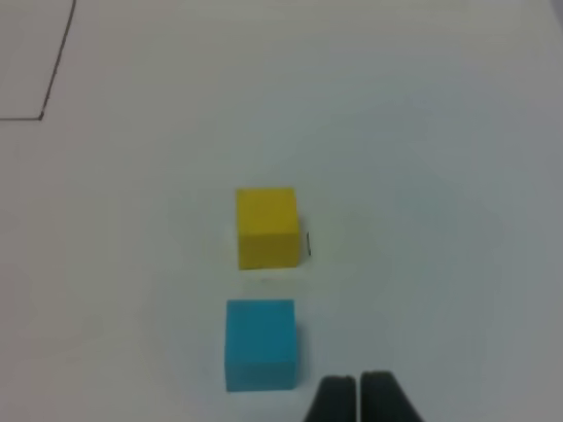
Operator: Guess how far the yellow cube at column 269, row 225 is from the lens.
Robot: It's 0.387 m away.
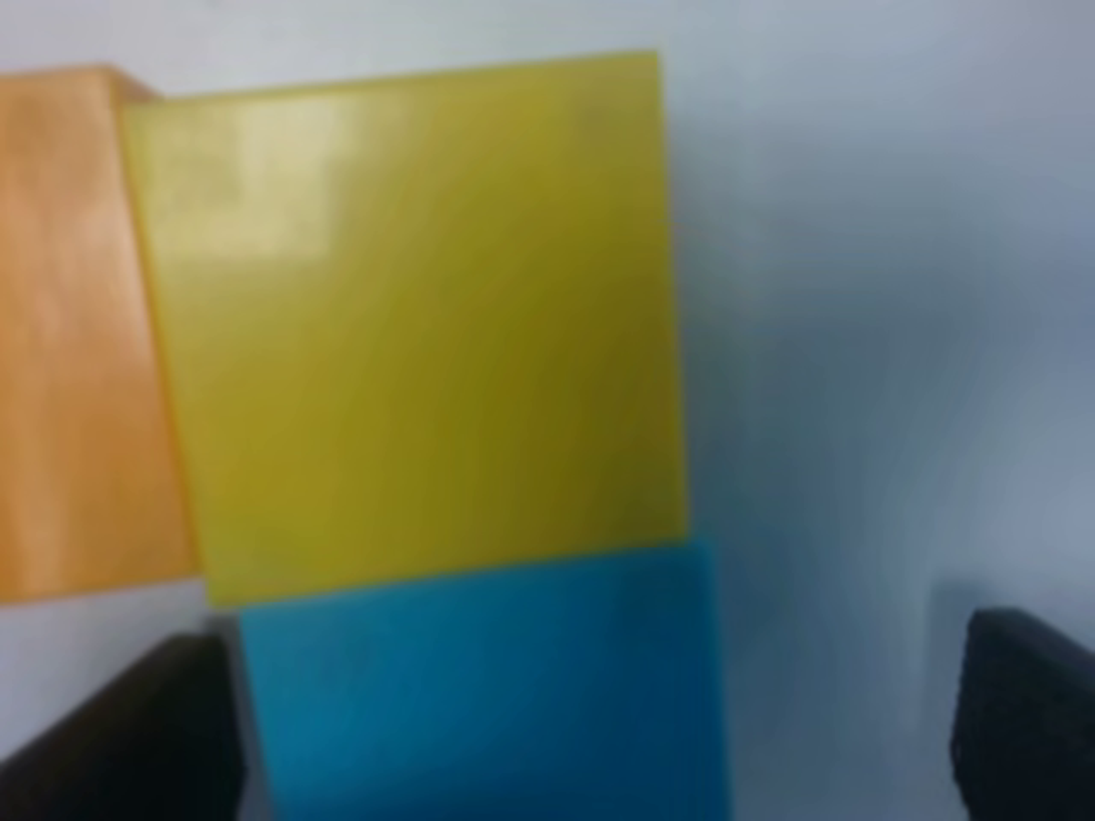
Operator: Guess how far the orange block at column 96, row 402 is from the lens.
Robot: It's 0.093 m away.
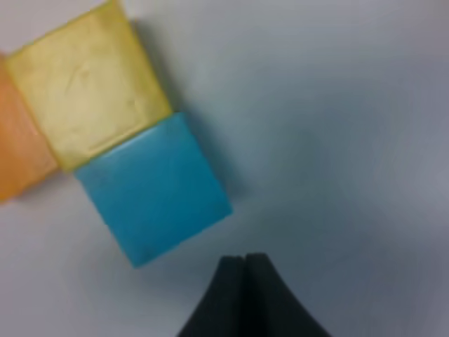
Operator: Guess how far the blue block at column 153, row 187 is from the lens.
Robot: It's 0.144 m away.
